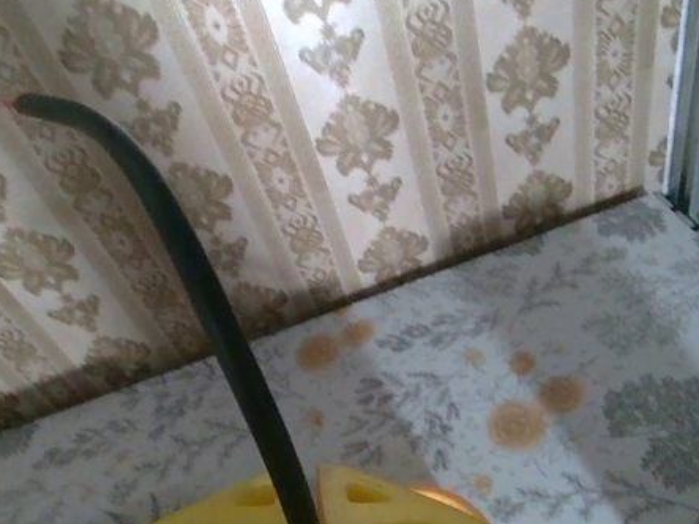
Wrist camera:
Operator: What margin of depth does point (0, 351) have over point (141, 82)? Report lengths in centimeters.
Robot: The depth gap between point (141, 82) and the farther point (0, 351) is 12 cm.
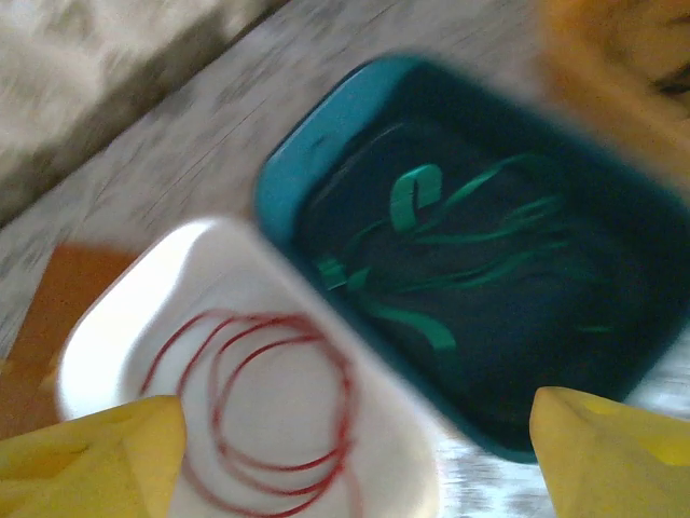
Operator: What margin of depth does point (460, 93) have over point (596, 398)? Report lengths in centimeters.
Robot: The depth gap between point (596, 398) and the farther point (460, 93) is 19 cm.
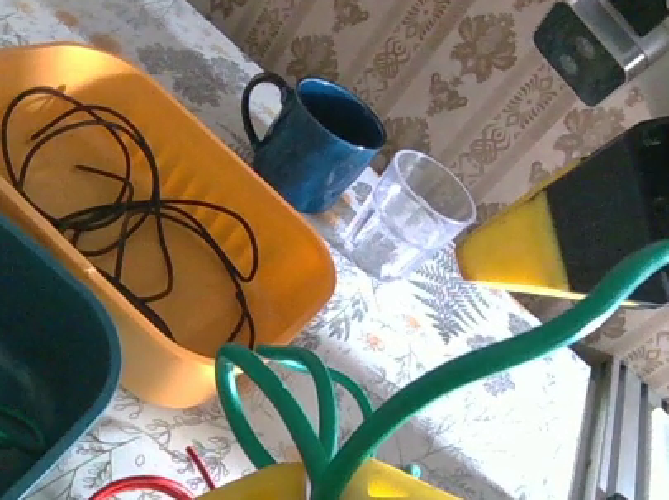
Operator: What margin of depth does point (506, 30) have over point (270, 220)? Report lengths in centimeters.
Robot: The depth gap between point (270, 220) and the farther point (506, 30) is 20 cm.
